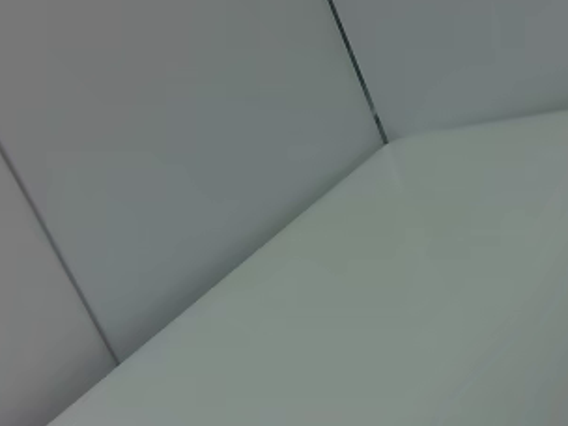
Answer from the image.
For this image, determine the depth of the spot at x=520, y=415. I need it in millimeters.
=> ~637 millimeters.
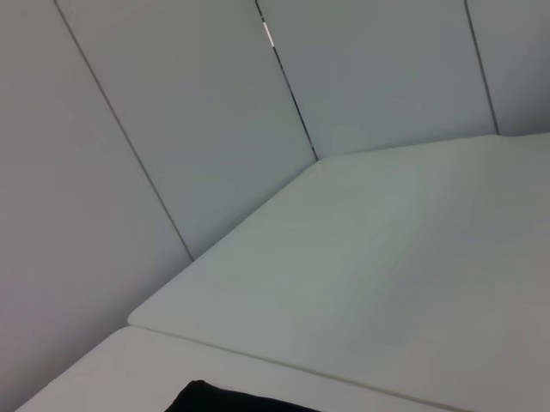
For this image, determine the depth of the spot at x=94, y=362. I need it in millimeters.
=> ~780 millimeters.
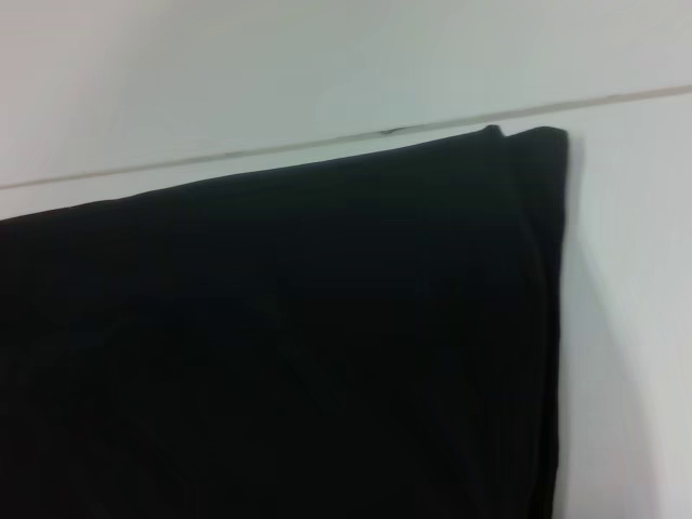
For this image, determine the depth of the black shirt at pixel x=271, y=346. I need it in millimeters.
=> ~317 millimeters.
